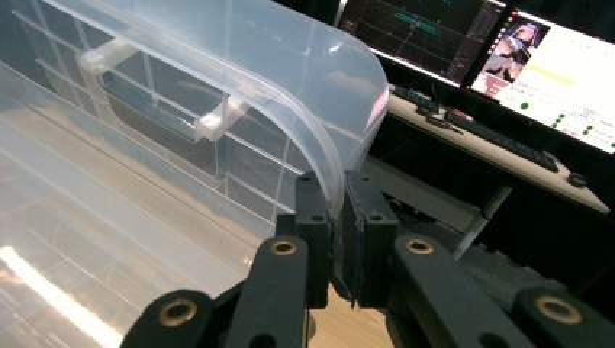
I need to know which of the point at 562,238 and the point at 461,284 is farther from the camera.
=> Of the pair the point at 562,238 and the point at 461,284, the one farther out is the point at 562,238.
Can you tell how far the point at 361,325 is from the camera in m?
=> The point at 361,325 appears at a camera distance of 0.39 metres.
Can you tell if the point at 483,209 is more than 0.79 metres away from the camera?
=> yes
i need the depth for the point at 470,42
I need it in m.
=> The depth of the point at 470,42 is 1.32 metres.
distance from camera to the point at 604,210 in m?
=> The range from the camera to the point at 604,210 is 0.92 metres.
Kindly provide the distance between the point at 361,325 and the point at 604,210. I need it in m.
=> The actual distance between the point at 361,325 and the point at 604,210 is close to 0.97 metres.
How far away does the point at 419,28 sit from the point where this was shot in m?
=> The point at 419,28 sits 1.38 metres from the camera.
